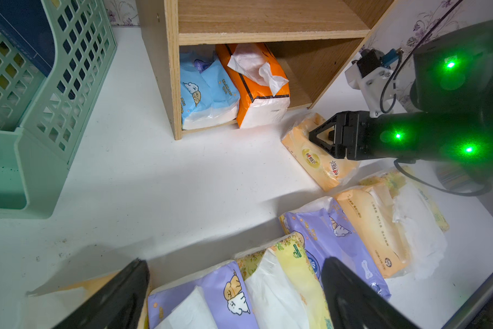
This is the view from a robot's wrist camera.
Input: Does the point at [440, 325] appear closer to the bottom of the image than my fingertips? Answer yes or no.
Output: yes
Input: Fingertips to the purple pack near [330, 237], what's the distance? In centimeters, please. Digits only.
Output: 20.9
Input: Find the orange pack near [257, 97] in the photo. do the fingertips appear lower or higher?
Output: lower
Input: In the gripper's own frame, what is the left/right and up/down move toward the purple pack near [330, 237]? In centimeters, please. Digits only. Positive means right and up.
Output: (12.9, -11.2)
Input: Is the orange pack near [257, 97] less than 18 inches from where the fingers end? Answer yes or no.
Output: yes
